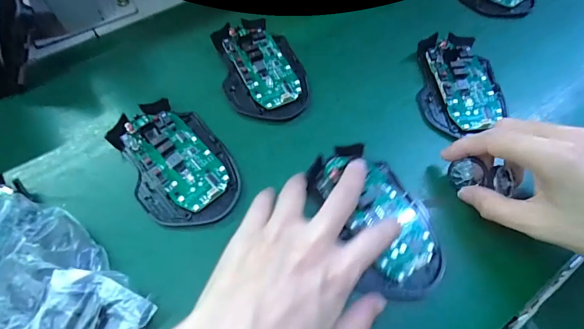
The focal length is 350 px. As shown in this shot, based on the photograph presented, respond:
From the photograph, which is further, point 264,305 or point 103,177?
point 103,177

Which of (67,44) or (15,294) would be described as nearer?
(15,294)

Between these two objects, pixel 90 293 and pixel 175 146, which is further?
pixel 175 146

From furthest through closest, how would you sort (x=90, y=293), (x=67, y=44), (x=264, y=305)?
(x=67, y=44), (x=90, y=293), (x=264, y=305)

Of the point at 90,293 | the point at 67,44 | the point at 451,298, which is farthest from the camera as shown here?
the point at 67,44

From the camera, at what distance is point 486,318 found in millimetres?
237

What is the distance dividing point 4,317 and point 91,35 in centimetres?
25.5

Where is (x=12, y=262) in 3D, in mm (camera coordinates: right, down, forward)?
(-176, 62, 218)

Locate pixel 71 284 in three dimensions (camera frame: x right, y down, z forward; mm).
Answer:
(-129, 70, 202)

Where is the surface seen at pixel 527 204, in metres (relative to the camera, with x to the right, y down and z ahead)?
(0.148, 0.025, 0.218)

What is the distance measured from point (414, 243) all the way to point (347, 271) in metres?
0.082

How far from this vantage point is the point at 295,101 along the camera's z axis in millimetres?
304

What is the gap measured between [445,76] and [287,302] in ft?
0.807

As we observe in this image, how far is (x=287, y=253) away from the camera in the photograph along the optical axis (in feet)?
0.584

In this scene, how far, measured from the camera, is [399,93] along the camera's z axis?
315mm

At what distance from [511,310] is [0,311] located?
324 millimetres

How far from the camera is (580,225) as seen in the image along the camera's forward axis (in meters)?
0.196

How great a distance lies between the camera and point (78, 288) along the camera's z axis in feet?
0.666

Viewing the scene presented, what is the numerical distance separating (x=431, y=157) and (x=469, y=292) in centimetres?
10.5

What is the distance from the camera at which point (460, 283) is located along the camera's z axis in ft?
0.826

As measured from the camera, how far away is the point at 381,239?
20.8cm

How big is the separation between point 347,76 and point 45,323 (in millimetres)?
289

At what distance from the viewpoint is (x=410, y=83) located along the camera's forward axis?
31.9 cm
